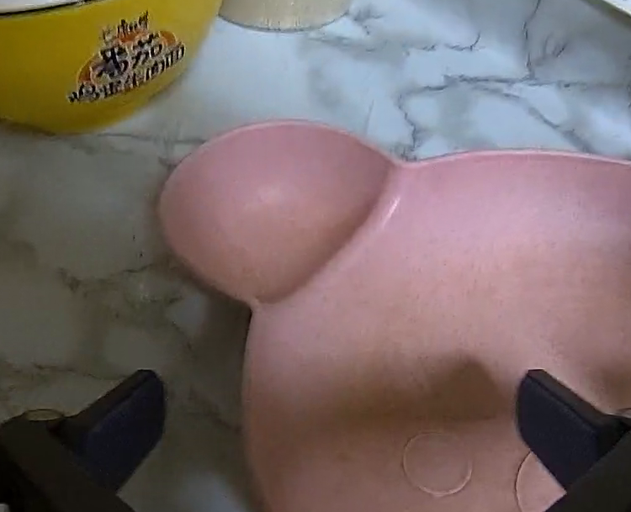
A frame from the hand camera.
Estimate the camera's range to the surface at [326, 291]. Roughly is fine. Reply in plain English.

The distance from the camera to the surface at [326, 291] is 0.18 m.

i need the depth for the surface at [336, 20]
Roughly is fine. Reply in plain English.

The distance from the camera to the surface at [336, 20] comes out to 0.31 m.

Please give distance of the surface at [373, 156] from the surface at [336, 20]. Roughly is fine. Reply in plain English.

A string stretched from the surface at [373, 156] to the surface at [336, 20] would measure 0.15 m.

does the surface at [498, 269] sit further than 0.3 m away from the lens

no

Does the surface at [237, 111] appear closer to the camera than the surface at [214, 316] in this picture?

no

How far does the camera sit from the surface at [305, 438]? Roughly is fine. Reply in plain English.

The distance from the camera to the surface at [305, 438] is 0.16 m.

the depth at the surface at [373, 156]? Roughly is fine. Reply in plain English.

The camera is separated from the surface at [373, 156] by 0.20 m.

